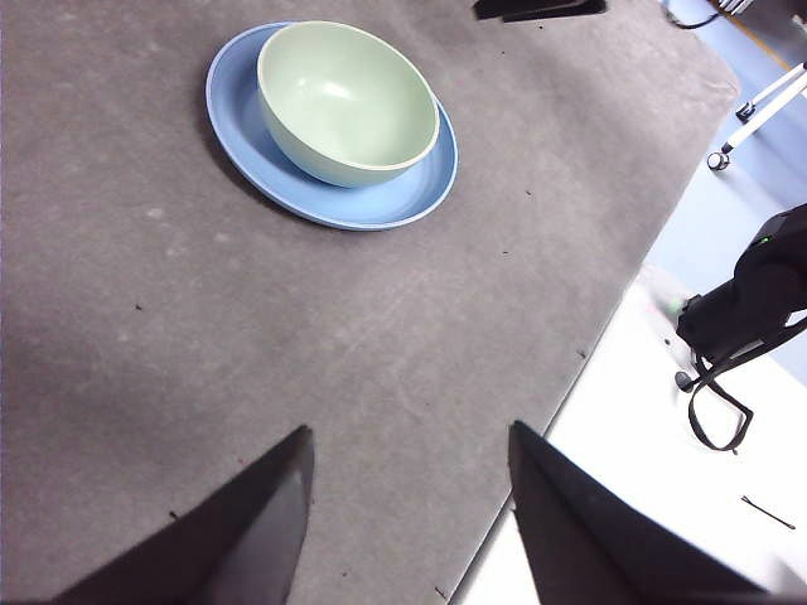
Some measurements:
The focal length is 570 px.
Q1. Gripper pointing at the bowl at (347,100) with under 3.7 centimeters of offset from its axis? Reply YES or NO.
A1. NO

Q2. What distance along the pointing axis separates the jaws from the bowl at (347,100)?
A2. 41.4 centimeters

Q3. Tell the distance of the fingers tips to the plate at (416,189).
A3. 36.7 centimeters

